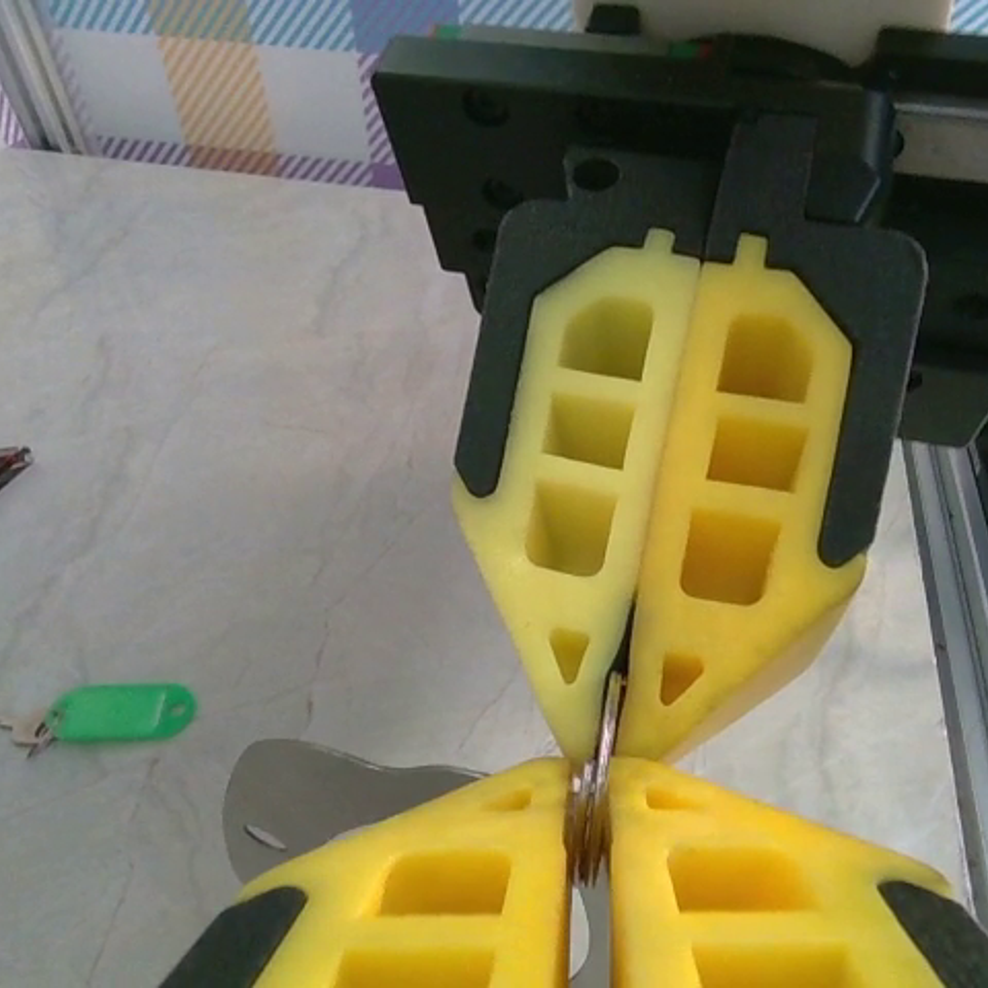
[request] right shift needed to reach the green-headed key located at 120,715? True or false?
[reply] false
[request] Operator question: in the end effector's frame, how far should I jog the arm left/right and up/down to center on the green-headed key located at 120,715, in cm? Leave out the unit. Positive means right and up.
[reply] -16.6, -12.5
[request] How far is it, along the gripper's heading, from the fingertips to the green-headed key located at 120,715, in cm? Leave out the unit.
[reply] 15.7
